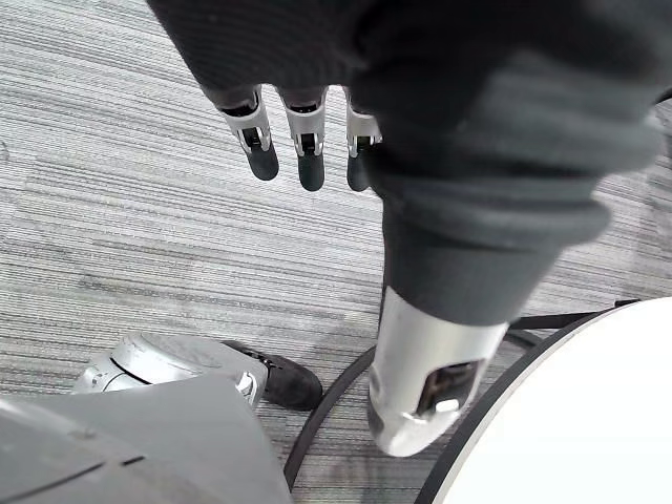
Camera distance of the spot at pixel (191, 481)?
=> ~13.4 centimetres
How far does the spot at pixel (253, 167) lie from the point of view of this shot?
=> ~18.3 centimetres
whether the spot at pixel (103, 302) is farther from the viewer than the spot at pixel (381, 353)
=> yes
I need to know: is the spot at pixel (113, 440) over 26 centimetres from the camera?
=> no
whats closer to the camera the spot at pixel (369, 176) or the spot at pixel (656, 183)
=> the spot at pixel (369, 176)
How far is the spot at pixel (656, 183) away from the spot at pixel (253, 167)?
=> ~126.8 centimetres
